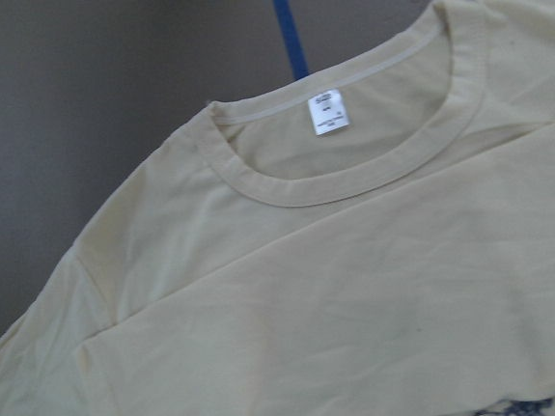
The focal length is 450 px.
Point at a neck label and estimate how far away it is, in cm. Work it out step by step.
Location: (328, 111)
Edges: (322, 94), (333, 131)
Apparent size = √((333 - 322)² + (131 - 94)²) = 39 px
True size ≈ 2.6 cm
Distance = focal length · true size / apparent size = 450 · 2.6 / 39 = 30.0 cm
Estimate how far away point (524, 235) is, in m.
0.237
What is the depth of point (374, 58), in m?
0.280
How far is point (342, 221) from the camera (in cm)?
27.2
